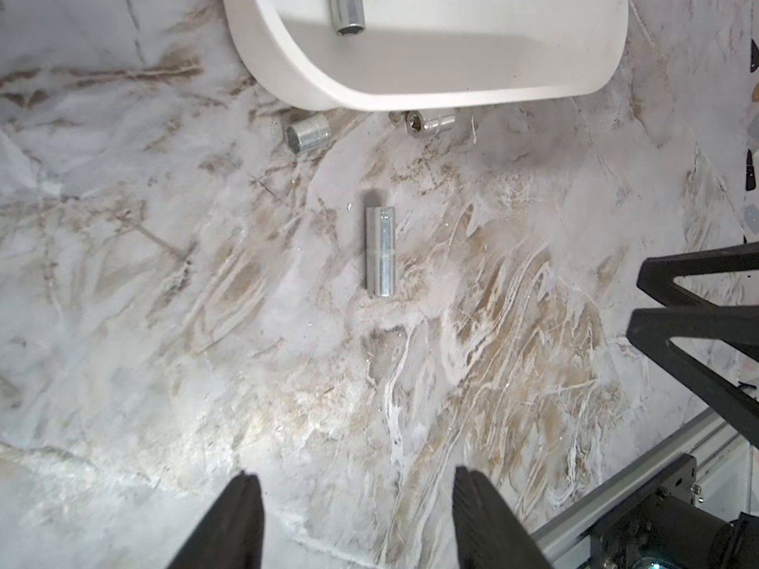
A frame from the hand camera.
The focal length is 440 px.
Estimate how far the storage box at (418, 97) sits to the left or right of the gripper tips. (in cm) Tell me briefly.
2.4 cm to the right, approximately.
How far is the storage box at (418, 97) beyond where the jaws currently end, along the gripper axis? (in cm) Tell me briefly.
Approx. 12.8 cm.
In the image, to point at the storage box at (418, 97), up or down for the end effector? Tell me briefly.
Move the hand up.
